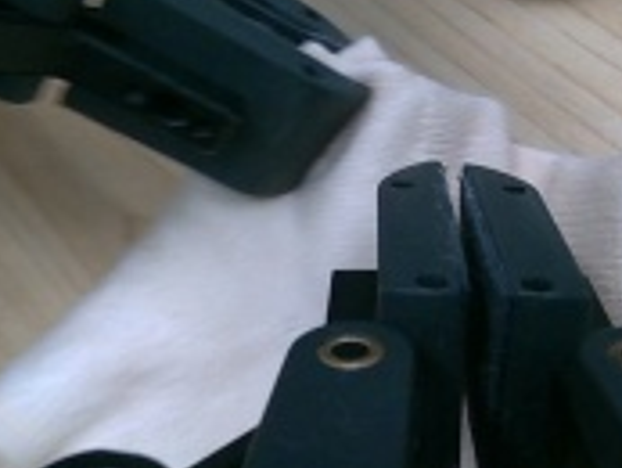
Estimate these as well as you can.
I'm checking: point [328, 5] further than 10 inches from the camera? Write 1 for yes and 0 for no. 0
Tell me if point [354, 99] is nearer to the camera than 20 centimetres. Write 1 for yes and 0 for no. 1
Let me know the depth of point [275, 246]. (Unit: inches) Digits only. 4.4
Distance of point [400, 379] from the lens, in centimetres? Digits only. 6.4
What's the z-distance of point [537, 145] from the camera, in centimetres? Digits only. 15.0
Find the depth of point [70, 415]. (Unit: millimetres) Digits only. 110
